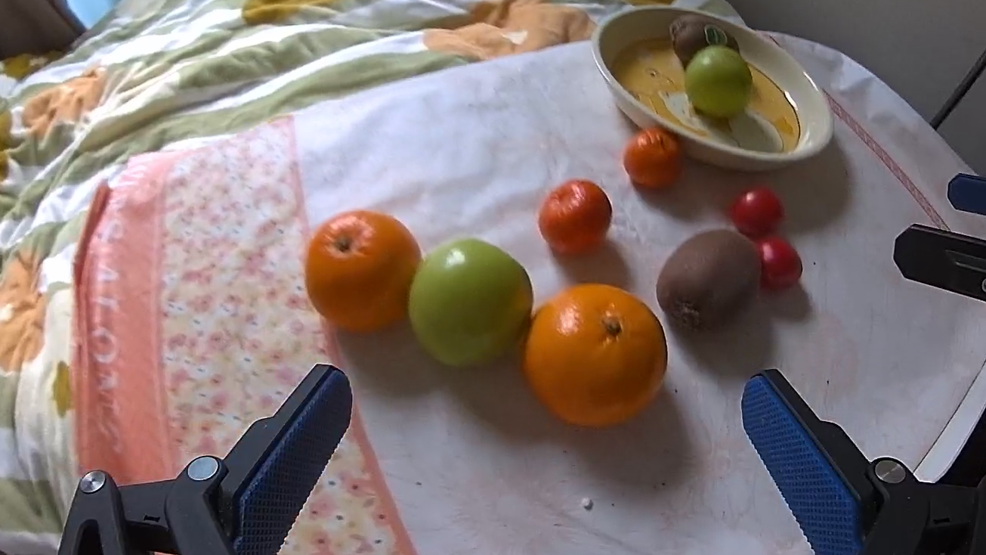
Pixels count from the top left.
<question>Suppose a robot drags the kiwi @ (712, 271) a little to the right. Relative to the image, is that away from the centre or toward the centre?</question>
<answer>Away from the centre</answer>
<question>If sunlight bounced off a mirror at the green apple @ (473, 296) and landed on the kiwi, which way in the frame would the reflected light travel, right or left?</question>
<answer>Right</answer>
